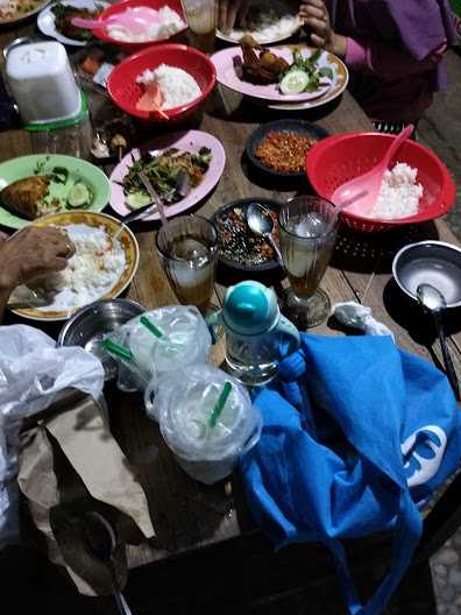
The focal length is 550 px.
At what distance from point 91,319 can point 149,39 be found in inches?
66.2

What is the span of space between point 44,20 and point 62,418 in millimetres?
2438

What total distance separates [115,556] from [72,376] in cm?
41

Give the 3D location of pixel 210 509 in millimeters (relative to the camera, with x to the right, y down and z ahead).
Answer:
(-50, 489, 1336)

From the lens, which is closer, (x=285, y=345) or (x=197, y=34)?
(x=285, y=345)

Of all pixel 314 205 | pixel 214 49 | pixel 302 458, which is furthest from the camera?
pixel 214 49

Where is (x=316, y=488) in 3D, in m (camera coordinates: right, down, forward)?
(0.19, 0.39, 1.20)

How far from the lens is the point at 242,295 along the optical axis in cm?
126

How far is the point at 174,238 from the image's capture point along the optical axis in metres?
1.66

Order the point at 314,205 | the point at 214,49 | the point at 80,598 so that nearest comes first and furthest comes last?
1. the point at 314,205
2. the point at 80,598
3. the point at 214,49

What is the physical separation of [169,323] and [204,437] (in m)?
0.33

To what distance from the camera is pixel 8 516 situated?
1.32 metres

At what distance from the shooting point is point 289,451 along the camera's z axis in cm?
126

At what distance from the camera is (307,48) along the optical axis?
250cm

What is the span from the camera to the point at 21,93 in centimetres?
220

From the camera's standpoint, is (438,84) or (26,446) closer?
(26,446)

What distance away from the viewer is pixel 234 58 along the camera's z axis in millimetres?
2479

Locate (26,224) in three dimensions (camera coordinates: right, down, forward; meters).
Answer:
(-0.75, -0.31, 2.00)

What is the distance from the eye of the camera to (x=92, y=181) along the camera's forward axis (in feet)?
6.78

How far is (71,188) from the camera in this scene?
82.2 inches

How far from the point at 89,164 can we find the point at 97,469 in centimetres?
127

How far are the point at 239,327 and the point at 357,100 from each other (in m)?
2.06

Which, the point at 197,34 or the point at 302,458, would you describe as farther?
the point at 197,34
